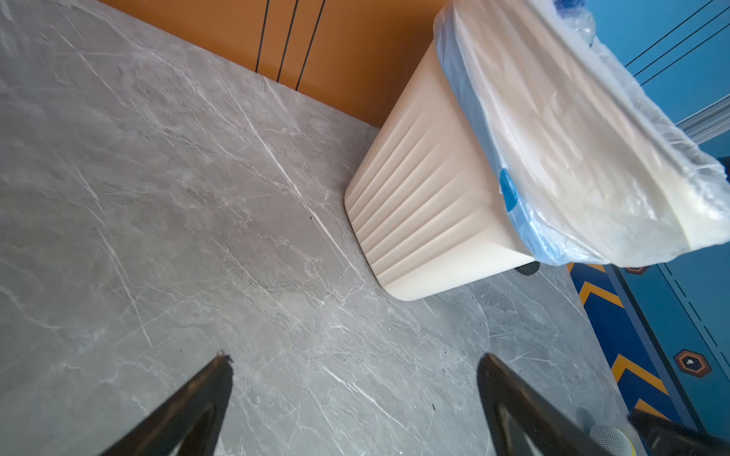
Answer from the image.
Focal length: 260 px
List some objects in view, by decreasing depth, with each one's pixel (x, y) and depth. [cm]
- beige trash can: [424, 206], 26.2 cm
- white plastic bag: [589, 169], 14.7 cm

